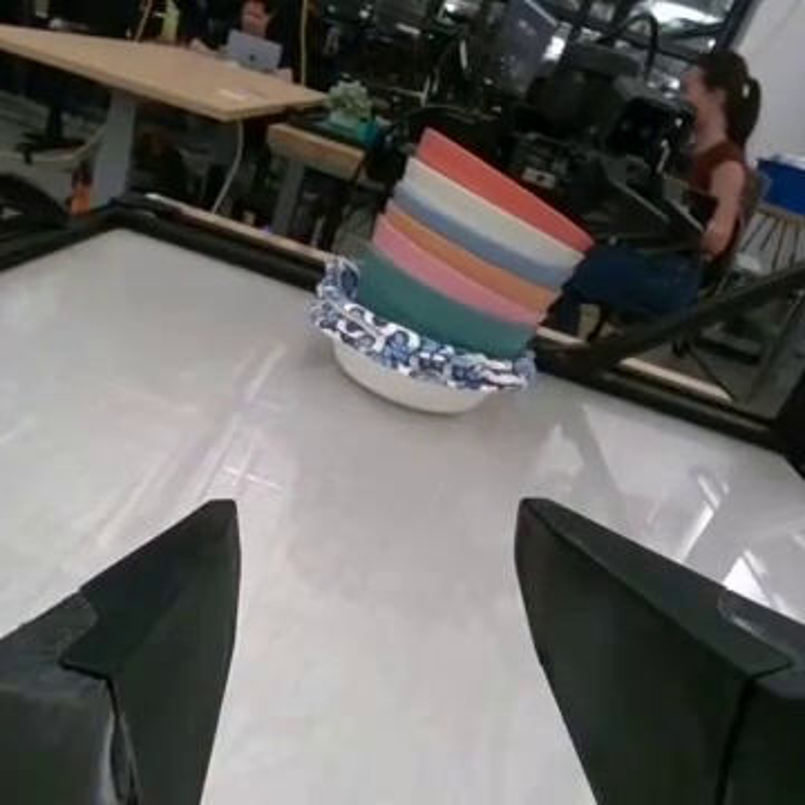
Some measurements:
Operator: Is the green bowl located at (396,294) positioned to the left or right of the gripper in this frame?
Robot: right
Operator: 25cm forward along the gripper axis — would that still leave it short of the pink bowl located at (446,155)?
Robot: yes
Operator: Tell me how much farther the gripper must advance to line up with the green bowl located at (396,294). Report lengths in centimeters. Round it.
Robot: approximately 43cm
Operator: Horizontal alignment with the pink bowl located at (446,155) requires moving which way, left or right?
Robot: right
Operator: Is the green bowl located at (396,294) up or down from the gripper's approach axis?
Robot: down
